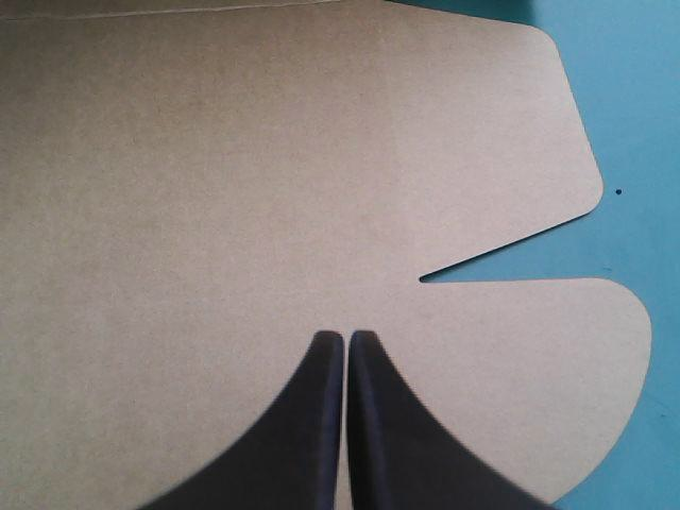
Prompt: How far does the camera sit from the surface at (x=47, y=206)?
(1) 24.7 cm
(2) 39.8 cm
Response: (1) 24.7 cm

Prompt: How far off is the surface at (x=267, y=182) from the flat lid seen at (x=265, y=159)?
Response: 1.3 cm

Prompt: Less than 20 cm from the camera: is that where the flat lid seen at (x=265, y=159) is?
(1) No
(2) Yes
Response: (1) No

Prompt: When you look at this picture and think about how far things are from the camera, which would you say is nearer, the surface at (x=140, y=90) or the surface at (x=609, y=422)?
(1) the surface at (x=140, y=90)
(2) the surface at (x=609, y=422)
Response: (2) the surface at (x=609, y=422)

